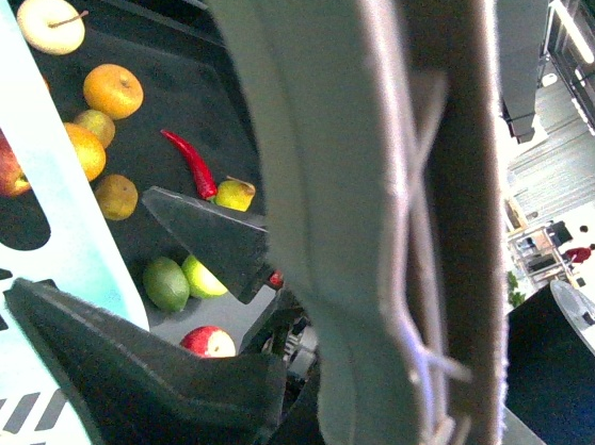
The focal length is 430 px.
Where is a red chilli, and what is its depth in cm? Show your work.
Pixel: (192, 164)
Edges: (174, 133), (212, 196)
Apparent size = √((212 − 174)² + (196 − 133)²) = 74 px
Real size ≈ 12.3 cm
Depth = focal length × real size / apparent size = 430 × 12.3 / 74 = 71.5 cm
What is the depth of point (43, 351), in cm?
10.5
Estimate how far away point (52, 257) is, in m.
0.20
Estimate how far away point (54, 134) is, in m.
0.19
